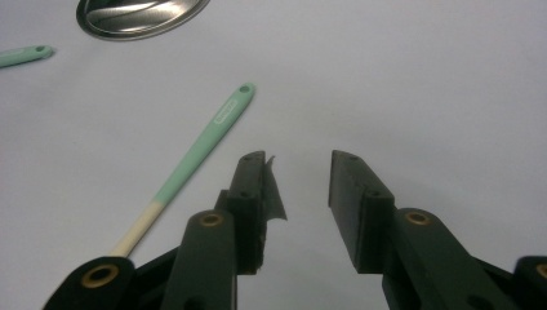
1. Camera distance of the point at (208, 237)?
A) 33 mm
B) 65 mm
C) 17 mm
B)
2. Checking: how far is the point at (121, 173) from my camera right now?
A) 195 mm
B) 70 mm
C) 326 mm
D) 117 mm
A)
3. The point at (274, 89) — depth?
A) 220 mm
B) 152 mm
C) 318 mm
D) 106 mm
A)
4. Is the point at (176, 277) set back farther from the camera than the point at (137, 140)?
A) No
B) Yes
A)
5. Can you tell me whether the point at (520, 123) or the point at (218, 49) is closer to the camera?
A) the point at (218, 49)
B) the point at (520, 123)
B)
